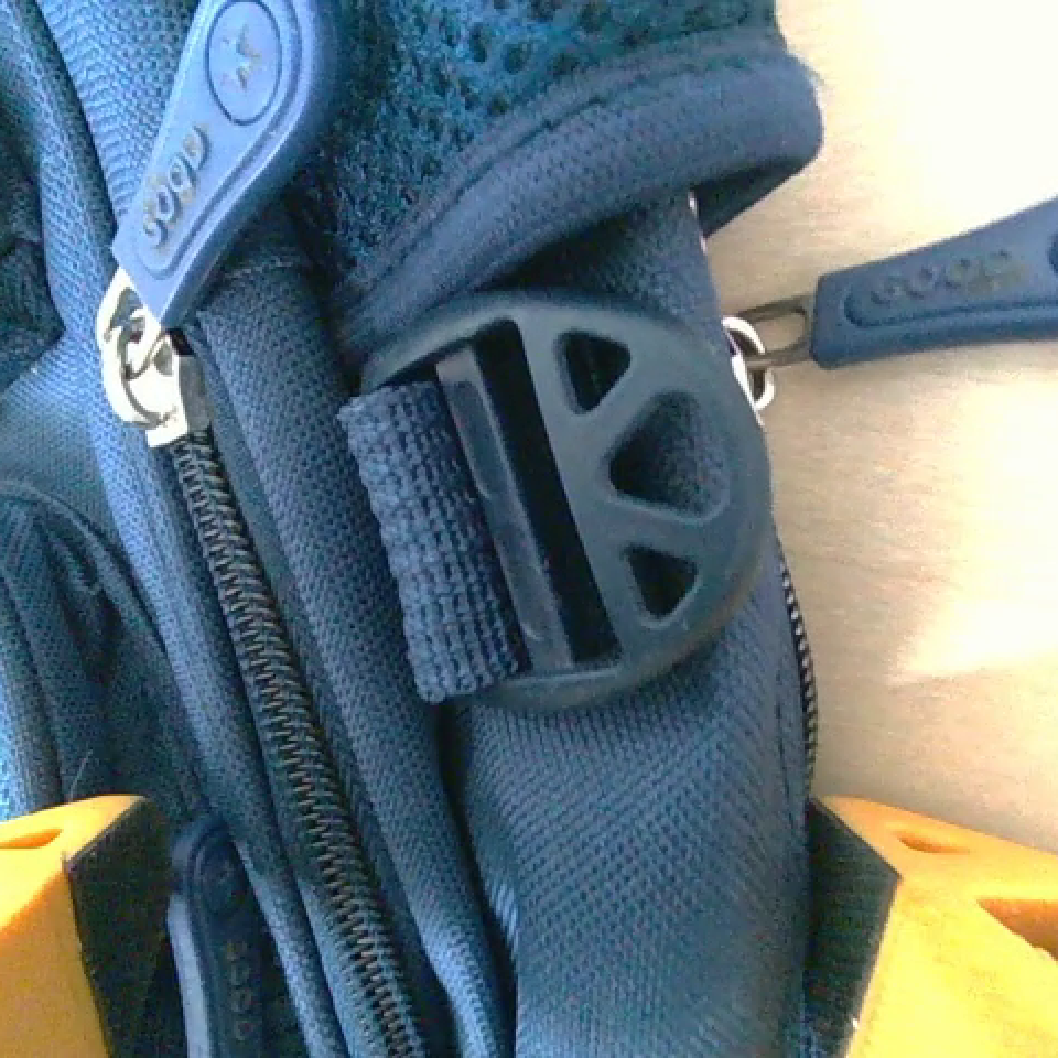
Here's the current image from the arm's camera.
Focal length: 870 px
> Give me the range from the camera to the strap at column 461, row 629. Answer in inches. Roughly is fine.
About 3 in.
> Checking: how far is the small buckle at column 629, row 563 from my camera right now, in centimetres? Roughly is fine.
About 7 cm.
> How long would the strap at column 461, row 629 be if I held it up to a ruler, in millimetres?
About 26 mm.
